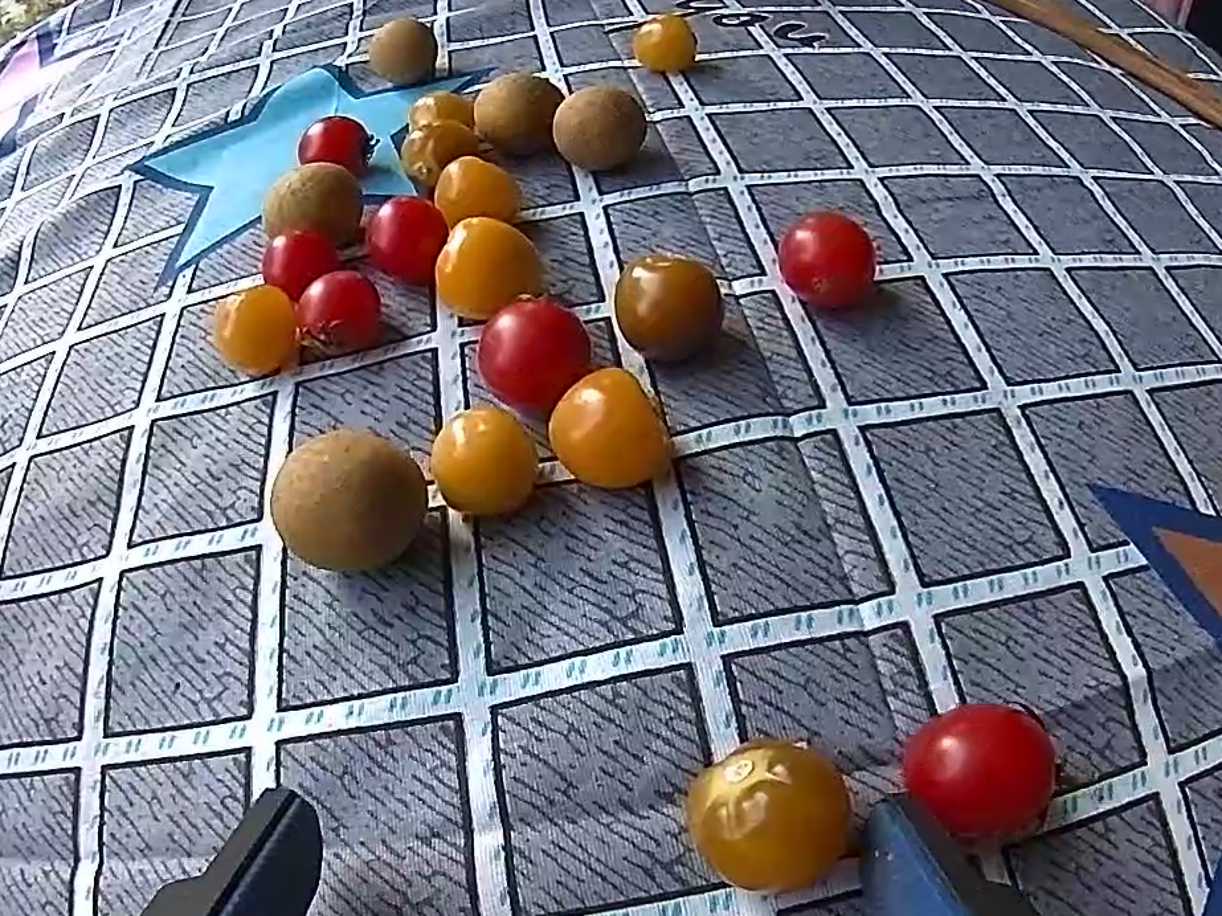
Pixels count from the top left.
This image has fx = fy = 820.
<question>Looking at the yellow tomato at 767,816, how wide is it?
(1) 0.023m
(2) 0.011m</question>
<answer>(1)</answer>
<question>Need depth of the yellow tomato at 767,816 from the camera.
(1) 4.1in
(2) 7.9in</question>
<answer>(1)</answer>
